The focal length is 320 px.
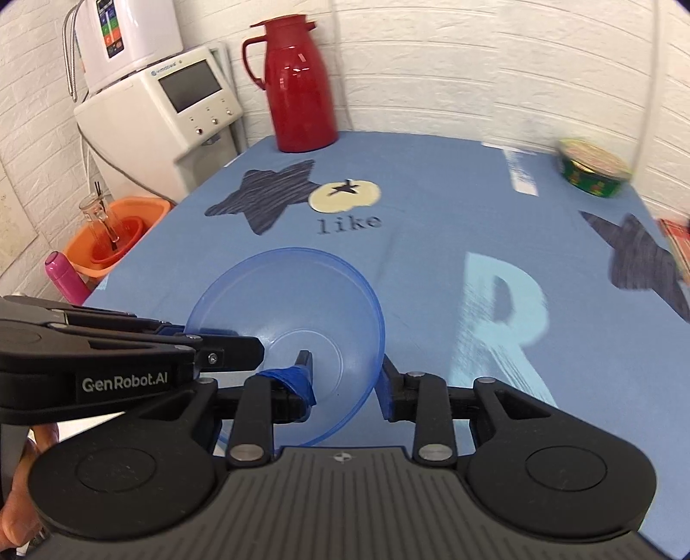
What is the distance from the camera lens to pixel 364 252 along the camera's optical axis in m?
0.369

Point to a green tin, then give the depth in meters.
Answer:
(593, 170), 0.382 meters

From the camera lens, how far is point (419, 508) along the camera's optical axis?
0.138 feet

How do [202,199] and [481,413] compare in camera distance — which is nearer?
[481,413]

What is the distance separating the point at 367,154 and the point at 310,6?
0.359 meters

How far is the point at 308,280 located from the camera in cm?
15.5

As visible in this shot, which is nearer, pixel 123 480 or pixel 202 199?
pixel 123 480

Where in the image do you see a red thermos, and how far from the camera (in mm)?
(300,82), 527 mm

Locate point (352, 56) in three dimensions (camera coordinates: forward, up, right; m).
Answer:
(0.544, 0.461, 0.016)

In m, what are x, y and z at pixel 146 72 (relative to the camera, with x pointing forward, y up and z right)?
(0.455, 0.422, -0.400)

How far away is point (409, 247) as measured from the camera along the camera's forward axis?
0.368 m

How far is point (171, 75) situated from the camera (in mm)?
506

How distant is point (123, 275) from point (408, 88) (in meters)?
0.619

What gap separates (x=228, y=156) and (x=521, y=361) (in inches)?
31.94

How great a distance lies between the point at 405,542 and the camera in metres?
0.035

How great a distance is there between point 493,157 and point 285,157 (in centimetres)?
40.2

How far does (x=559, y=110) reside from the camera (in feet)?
1.500

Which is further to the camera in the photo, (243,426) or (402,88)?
(402,88)

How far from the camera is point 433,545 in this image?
1.34 inches
